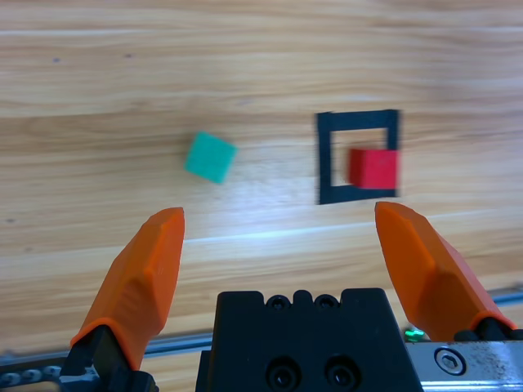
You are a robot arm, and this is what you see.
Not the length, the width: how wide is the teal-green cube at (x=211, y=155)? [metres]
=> 0.040 metres
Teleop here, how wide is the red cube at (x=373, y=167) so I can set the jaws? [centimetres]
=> 5.2 centimetres
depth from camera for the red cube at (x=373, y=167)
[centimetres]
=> 33.1 centimetres
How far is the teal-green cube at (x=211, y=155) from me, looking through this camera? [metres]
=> 0.304 metres
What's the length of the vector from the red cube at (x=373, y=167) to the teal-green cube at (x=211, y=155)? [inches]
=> 6.5 inches
